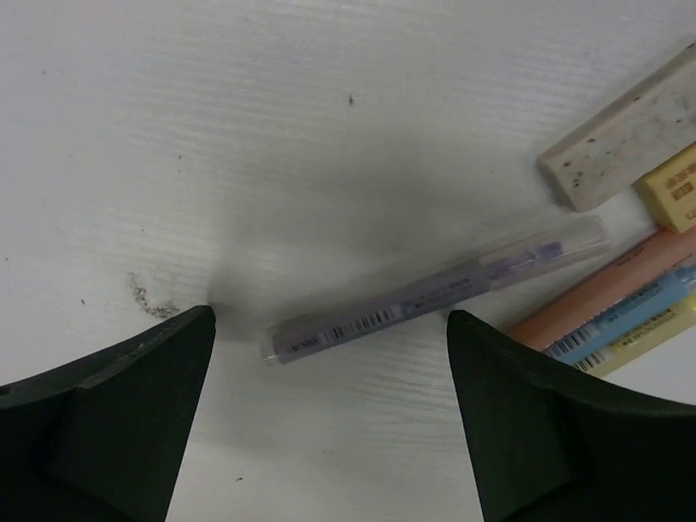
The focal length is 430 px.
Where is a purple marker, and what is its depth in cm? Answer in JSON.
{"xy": [581, 239], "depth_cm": 13.8}
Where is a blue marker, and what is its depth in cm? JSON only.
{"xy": [675, 285], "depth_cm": 13.8}
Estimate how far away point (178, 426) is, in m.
0.12
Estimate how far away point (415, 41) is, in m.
0.12
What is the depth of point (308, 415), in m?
0.17
